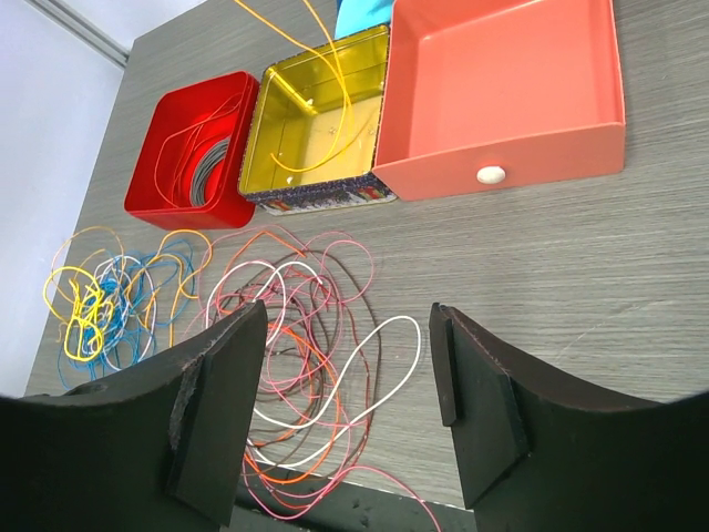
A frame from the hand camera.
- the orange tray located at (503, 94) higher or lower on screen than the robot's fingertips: higher
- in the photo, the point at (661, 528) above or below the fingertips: below
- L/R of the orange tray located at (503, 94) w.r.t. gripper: right
